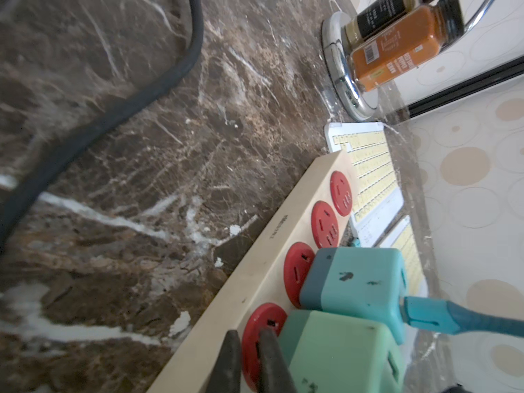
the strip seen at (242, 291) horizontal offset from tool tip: left 0.3 centimeters
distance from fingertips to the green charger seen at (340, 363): 3.5 centimeters
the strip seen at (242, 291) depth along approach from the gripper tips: 2.6 centimeters
